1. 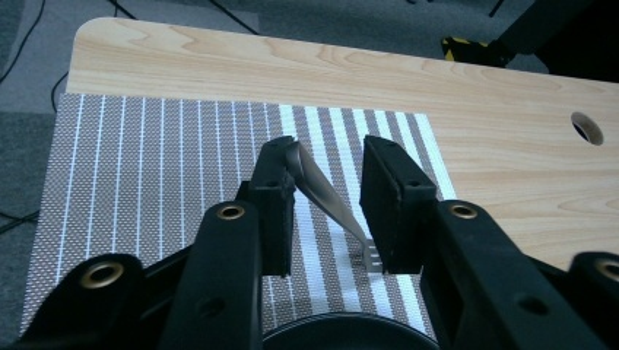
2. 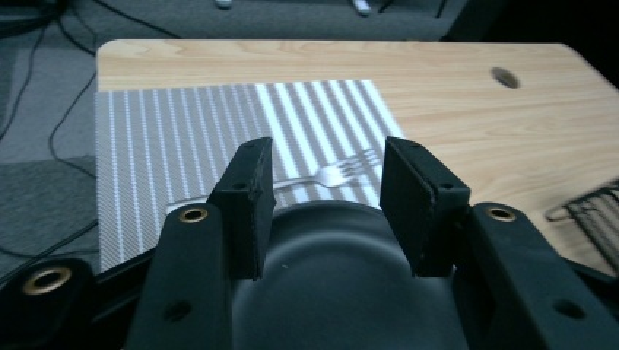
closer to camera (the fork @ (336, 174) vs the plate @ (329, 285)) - the plate
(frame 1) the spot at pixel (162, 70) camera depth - 24.4 centimetres
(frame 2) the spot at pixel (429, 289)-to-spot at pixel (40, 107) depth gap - 74.3 centimetres
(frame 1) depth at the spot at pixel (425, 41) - 149.2 centimetres
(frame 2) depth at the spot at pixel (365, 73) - 40.7 centimetres
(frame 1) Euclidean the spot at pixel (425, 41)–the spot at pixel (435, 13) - 26.2 centimetres
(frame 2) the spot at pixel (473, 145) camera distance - 38.4 centimetres
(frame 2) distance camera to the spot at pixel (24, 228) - 79.8 centimetres
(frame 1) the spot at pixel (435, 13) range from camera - 162.5 centimetres
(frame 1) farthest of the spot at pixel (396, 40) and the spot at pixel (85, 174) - the spot at pixel (396, 40)
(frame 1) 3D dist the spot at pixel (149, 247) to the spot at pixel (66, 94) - 12.4 centimetres
